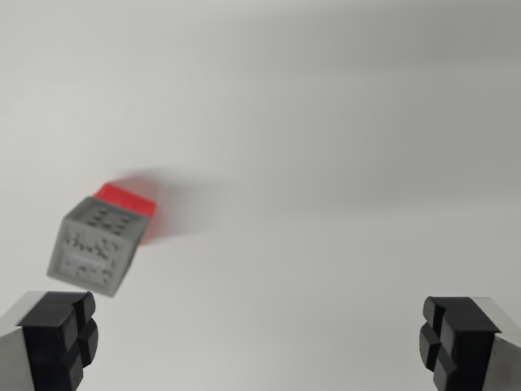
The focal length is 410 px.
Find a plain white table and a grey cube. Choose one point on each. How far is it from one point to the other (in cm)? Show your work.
Plain white table: at (342, 162), depth: about 42.0 cm
Grey cube: at (96, 245), depth: about 32.6 cm
Offset across the image: about 22.3 cm
Depth offset = 42.0 - 32.6 = 9.4 cm
Distance = sqrt(offset across the image^2 + depth offset^2) = sqrt(22.3^2 + 9.4^2) = 24.2 cm
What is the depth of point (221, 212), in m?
0.433
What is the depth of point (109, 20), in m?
0.372
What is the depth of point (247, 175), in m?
0.421
